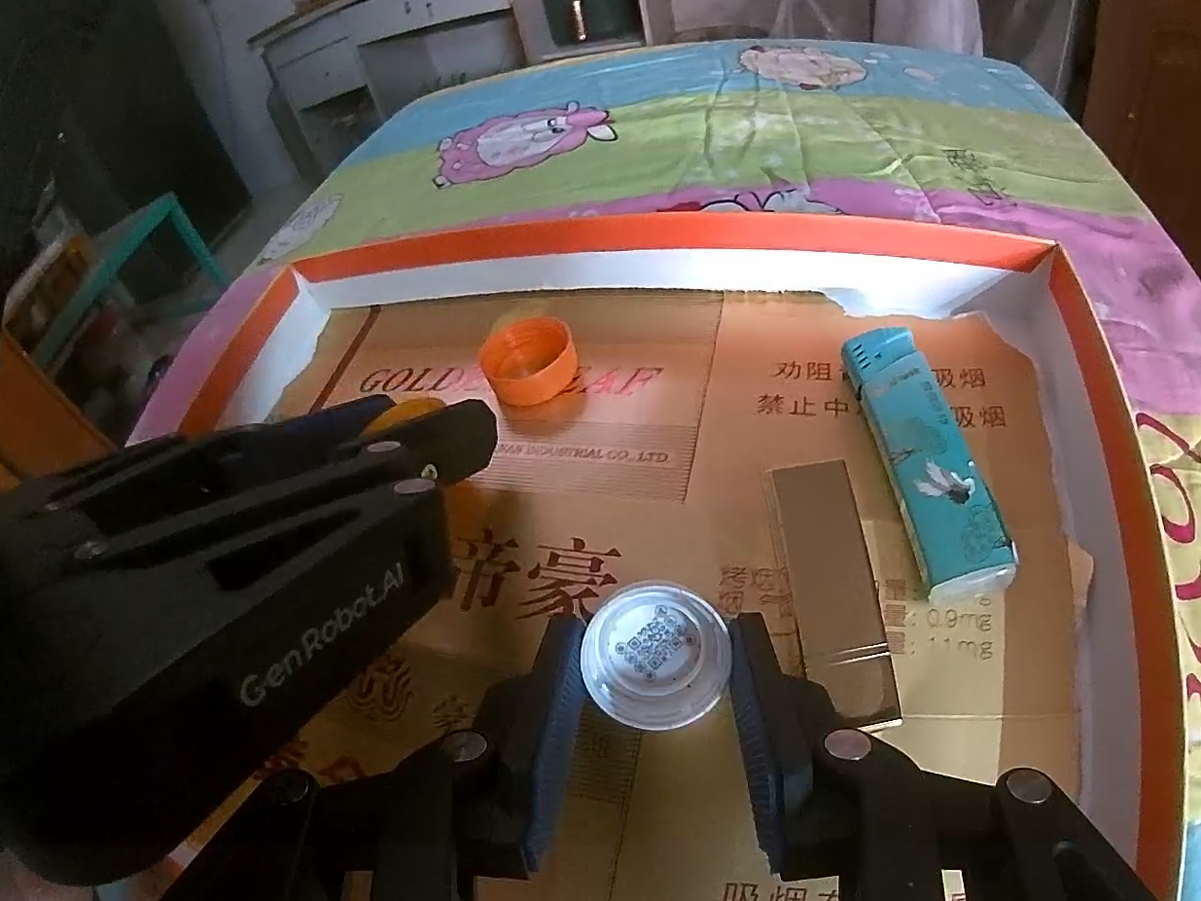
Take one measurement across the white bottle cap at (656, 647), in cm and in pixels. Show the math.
Actual size ≈ 3.0 cm
Edge pixels: (656, 583), (656, 732)
Size in pixels = 732 - 583 = 149 px
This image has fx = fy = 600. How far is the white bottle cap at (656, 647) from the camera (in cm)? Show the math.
Distance from the camera = focal length × actual size / size in pixels = 600 × 3.0 / 149 = 12.1 cm
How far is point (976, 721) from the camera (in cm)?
11.3
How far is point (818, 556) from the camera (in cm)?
12.0
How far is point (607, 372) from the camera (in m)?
0.19
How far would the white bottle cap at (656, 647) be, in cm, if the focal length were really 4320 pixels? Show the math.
Distance from the camera = focal length × actual size / size in pixels = 4320 × 3.0 / 149 = 87.0 cm
